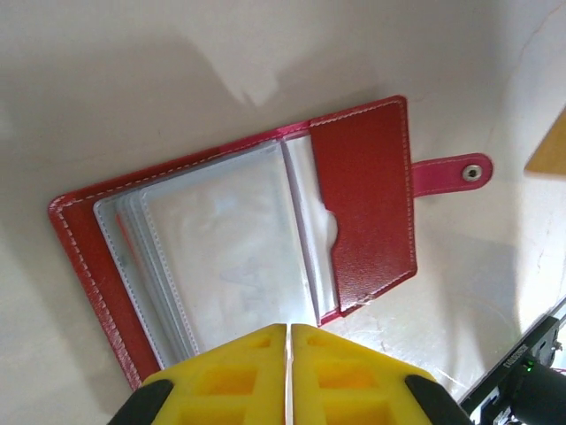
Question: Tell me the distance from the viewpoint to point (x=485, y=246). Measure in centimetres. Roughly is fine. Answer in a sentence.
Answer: From the lens, point (x=485, y=246) is about 27 cm away.

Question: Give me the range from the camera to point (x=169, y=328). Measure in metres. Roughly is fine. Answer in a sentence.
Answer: Point (x=169, y=328) sits 0.12 m from the camera.

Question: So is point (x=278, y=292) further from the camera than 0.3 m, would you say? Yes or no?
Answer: No

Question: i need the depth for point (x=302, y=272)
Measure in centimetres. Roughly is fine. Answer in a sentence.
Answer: Point (x=302, y=272) has a depth from the camera of 15 cm.

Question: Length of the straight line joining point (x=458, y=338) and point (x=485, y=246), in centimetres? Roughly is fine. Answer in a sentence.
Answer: distance from point (x=458, y=338) to point (x=485, y=246) is roughly 8 cm

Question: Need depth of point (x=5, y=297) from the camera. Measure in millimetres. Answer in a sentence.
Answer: Seen from the camera, point (x=5, y=297) lies at a depth of 102 mm.

